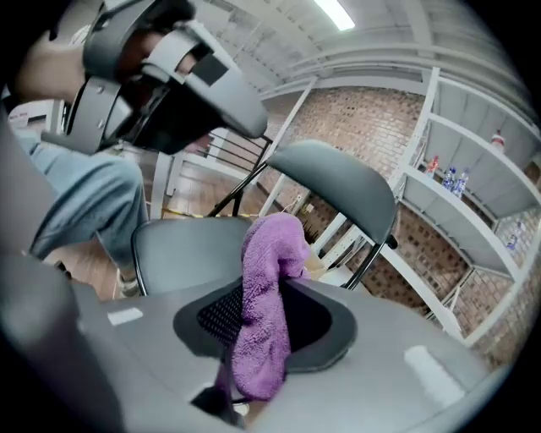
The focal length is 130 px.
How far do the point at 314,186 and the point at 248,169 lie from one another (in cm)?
249.5

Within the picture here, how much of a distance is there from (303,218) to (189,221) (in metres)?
1.515

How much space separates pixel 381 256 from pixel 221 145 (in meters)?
2.806

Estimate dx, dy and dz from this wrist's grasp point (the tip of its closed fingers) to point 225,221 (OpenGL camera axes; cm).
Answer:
(-12.8, 2.8, -28.1)

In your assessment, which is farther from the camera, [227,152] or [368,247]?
[227,152]

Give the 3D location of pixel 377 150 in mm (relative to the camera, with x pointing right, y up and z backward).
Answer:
(1177, 680, -1043)

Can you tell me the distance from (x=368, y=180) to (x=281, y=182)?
3.431 ft

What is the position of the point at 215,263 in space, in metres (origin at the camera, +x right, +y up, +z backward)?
(-0.109, -0.103, -0.245)

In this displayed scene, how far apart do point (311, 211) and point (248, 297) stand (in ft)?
5.320

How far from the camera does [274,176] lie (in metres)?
2.335

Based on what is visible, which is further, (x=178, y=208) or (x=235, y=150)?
(x=235, y=150)

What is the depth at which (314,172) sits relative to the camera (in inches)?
14.31

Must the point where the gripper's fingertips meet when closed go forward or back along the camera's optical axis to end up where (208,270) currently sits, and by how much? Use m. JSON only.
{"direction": "forward", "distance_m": 0.115}

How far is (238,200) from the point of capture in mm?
460

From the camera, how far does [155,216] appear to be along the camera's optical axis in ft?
1.718

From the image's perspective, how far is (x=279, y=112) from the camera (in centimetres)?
258.4

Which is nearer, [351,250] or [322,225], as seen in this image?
[351,250]

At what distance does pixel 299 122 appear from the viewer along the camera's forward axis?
80.11 inches

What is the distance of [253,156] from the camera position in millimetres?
2533

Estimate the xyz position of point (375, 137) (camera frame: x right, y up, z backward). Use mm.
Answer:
(1212, 864, -1055)

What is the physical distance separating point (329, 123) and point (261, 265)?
7.291ft

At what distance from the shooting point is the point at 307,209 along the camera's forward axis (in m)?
1.645

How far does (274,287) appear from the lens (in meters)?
0.084

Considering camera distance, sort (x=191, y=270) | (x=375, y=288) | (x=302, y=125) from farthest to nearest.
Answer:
(x=302, y=125)
(x=375, y=288)
(x=191, y=270)

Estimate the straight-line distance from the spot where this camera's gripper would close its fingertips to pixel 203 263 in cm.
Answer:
17.7

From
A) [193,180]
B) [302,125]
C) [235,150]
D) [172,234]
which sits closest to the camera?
[172,234]

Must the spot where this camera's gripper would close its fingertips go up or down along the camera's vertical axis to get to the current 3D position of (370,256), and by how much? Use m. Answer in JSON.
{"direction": "down", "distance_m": 0.049}
